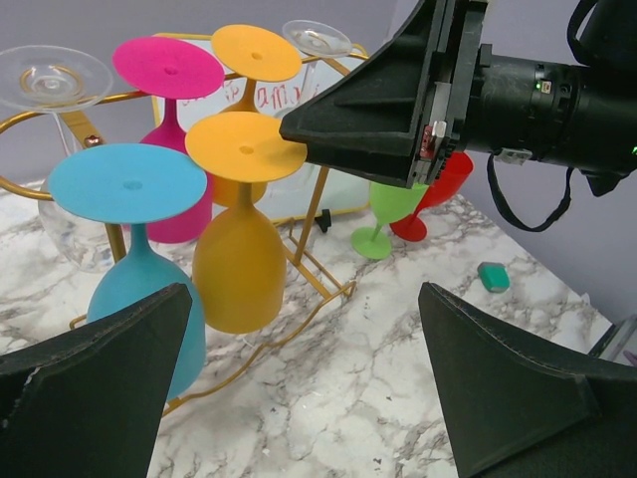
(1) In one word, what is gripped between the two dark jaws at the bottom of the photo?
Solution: Nothing
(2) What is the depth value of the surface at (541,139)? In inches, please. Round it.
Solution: roughly 9 inches
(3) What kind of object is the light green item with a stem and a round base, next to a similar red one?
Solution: A wine glass
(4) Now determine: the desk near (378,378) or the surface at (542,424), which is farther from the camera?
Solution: the desk near (378,378)
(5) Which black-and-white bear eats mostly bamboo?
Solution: The giant panda
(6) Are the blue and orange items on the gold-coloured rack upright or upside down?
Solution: Upside down
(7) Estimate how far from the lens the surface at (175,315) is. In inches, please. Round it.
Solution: roughly 5 inches
